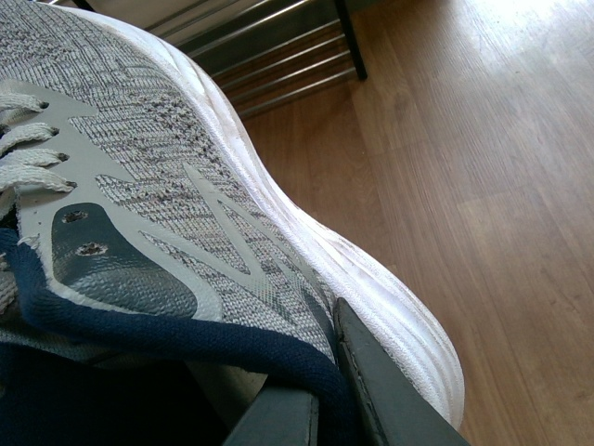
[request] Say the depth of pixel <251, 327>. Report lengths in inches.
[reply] 2.6 in
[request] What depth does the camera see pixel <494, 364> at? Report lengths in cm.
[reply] 46.4 cm
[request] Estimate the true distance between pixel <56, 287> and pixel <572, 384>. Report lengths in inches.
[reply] 21.4 in
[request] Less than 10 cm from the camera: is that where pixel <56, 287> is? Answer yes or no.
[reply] yes
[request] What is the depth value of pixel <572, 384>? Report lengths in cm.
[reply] 42.9 cm
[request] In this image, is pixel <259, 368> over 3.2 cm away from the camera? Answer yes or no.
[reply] yes
